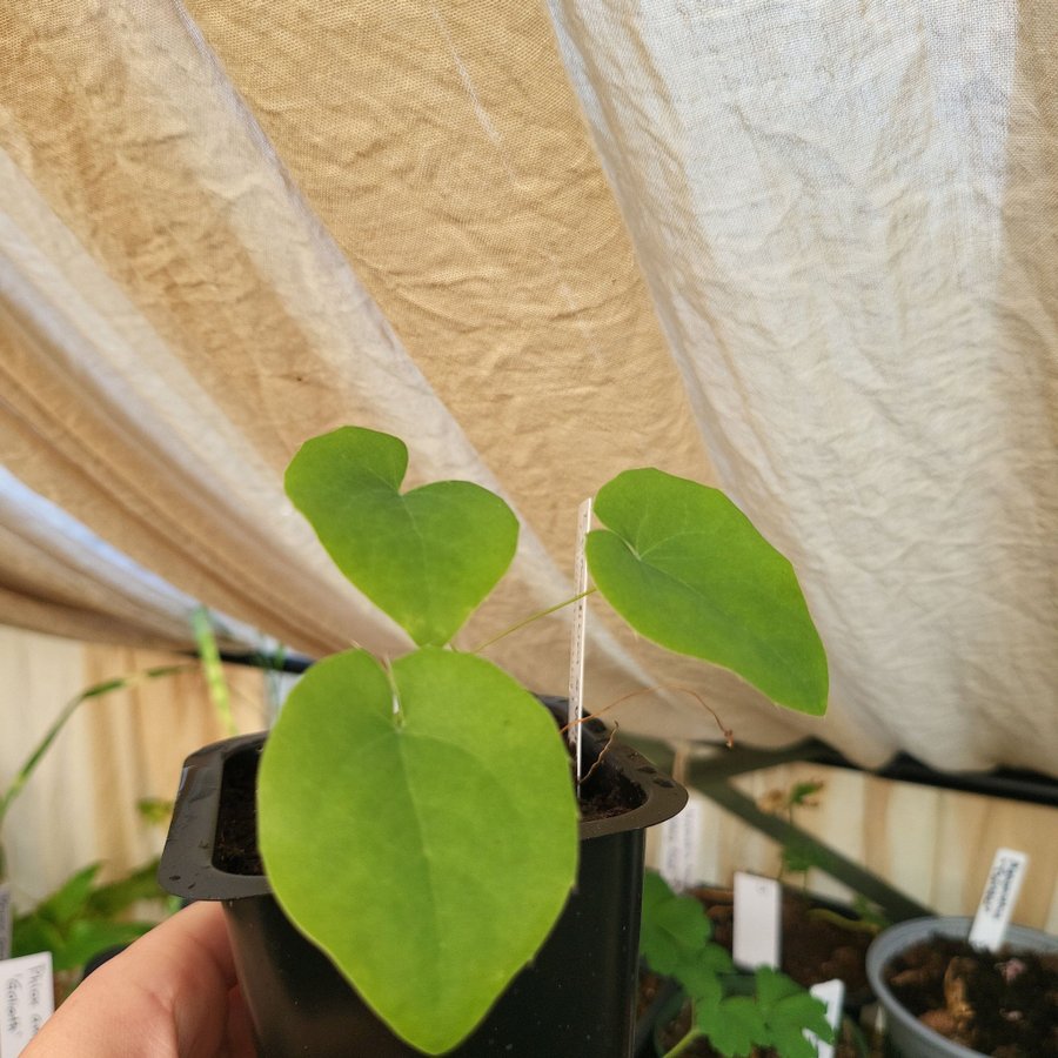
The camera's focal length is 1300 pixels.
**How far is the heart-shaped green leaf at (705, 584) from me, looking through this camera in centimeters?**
around 22.4cm

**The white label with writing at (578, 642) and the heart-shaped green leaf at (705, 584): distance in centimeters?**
around 4.0cm

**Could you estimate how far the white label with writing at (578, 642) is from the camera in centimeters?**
around 25.5cm

